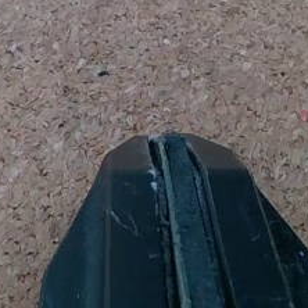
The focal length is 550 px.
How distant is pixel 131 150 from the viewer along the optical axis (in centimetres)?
9.4

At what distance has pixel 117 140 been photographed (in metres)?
0.11

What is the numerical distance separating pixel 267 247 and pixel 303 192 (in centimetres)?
3.8

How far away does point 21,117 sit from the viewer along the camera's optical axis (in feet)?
0.39

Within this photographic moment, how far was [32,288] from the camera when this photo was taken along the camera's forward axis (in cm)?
9.9

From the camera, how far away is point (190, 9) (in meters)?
0.13

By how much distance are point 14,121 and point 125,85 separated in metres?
0.03

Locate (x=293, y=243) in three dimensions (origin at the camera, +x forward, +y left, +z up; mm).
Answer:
(74, -18, -12)

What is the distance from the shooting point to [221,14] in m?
0.13

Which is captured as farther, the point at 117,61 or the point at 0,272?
the point at 117,61

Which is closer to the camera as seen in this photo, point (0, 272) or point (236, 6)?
point (0, 272)

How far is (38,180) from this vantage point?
109mm

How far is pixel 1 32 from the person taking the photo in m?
0.13

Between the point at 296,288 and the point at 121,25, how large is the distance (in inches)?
3.19

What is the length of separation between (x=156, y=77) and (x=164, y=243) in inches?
2.30

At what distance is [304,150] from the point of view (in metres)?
0.11

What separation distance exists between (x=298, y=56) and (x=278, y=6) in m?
0.01

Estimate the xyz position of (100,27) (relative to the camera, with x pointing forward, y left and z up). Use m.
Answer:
(0.129, 0.013, 0.031)

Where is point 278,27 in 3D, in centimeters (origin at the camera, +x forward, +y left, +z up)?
(12.5, -2.8, 2.9)

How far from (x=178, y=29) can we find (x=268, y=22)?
0.02m
